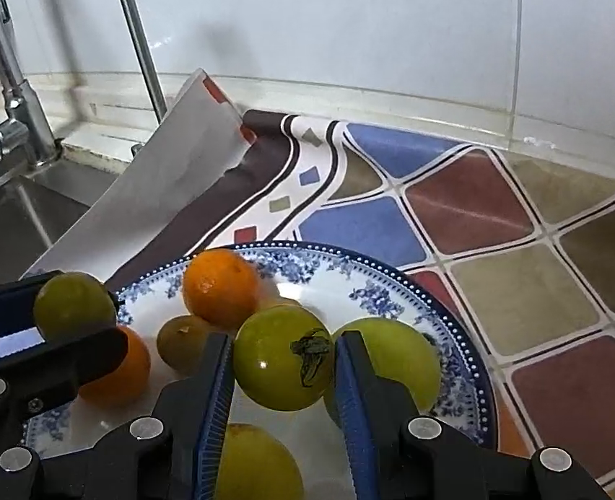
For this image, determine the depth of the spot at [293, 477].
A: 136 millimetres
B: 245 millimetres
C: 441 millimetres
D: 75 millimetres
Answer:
A: 136 millimetres
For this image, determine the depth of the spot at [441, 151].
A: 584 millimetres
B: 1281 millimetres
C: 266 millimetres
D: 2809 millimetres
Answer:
C: 266 millimetres
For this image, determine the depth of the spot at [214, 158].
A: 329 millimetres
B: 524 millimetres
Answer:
A: 329 millimetres
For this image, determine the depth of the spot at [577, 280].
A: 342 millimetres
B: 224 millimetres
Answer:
B: 224 millimetres
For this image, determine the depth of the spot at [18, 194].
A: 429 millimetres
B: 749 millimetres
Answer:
A: 429 millimetres
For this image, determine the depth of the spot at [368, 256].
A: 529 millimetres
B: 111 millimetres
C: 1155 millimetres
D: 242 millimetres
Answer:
D: 242 millimetres
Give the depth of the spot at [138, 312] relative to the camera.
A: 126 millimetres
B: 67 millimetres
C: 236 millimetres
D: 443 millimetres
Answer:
C: 236 millimetres
